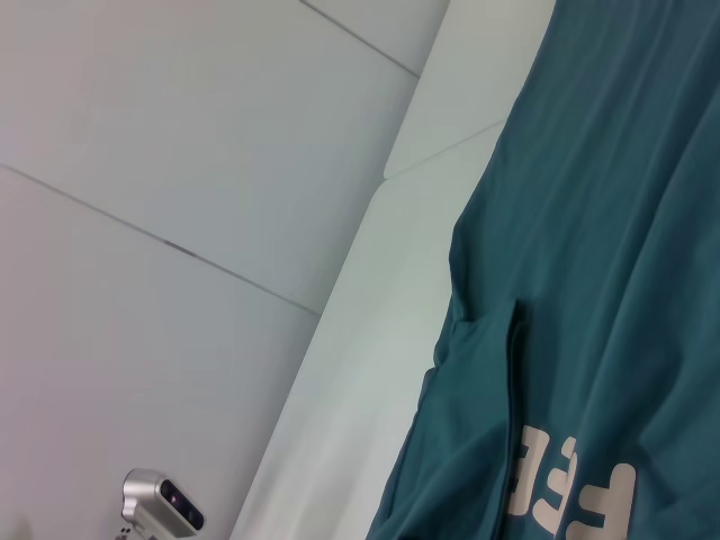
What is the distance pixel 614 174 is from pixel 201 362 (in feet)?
2.095

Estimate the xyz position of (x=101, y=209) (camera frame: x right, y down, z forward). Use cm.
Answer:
(-34.4, -8.3, 89.3)

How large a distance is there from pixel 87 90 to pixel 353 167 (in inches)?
14.65

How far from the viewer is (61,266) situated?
0.875 m

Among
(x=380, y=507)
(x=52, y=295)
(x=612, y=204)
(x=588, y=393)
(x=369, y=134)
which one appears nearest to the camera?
(x=588, y=393)

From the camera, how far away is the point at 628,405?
0.359 m

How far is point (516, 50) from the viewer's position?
2.474ft

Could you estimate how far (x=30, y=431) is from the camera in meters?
0.861

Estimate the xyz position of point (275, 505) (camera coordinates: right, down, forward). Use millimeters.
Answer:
(-106, 270, 794)

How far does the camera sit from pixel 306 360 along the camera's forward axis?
926 millimetres

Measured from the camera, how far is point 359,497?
616 mm

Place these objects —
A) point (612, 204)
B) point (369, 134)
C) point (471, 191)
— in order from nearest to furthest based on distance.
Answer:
point (612, 204) < point (471, 191) < point (369, 134)

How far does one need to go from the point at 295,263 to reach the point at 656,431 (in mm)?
691

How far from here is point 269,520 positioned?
78.9 centimetres

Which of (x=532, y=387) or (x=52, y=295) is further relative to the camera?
(x=52, y=295)

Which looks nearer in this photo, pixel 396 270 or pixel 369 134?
pixel 396 270

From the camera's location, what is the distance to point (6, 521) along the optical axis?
2.777 ft

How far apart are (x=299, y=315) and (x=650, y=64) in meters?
0.615

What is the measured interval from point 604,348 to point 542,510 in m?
0.099

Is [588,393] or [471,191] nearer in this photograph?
[588,393]

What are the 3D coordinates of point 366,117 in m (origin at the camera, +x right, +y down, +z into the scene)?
(-0.001, -0.233, 1.021)

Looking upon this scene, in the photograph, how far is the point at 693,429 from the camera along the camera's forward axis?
32.8 cm

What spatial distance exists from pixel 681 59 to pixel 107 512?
82.3cm
